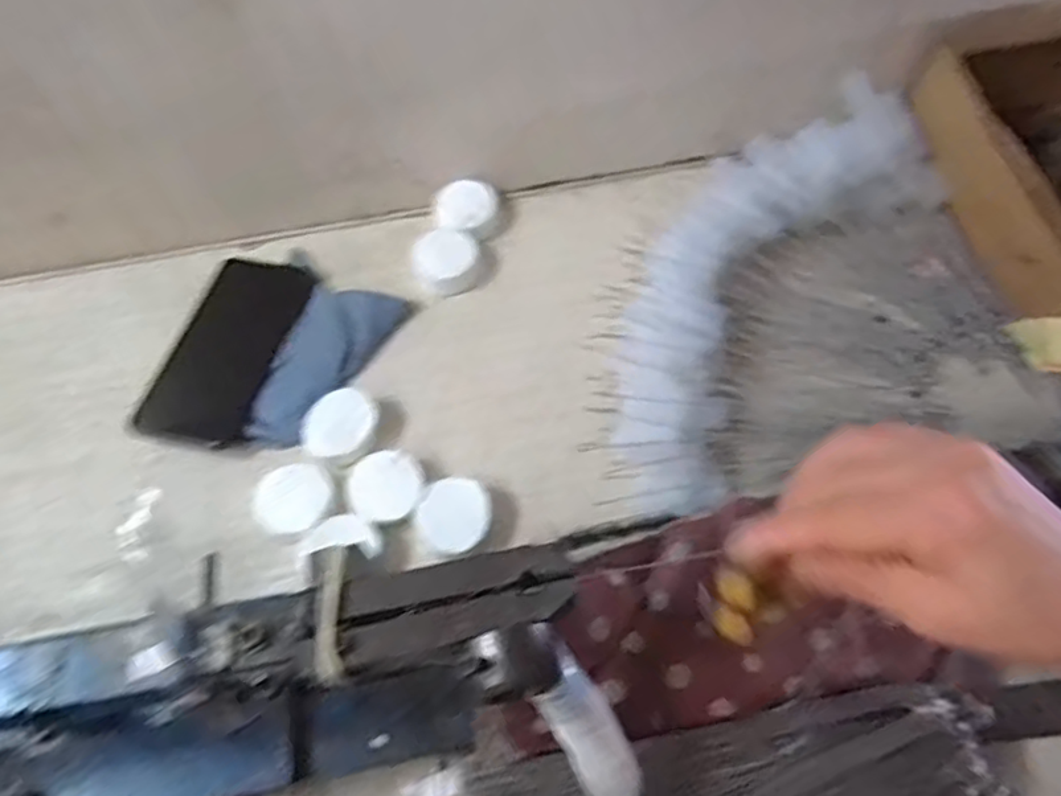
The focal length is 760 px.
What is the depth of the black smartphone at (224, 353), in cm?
55.2
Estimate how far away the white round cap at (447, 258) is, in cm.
58.0
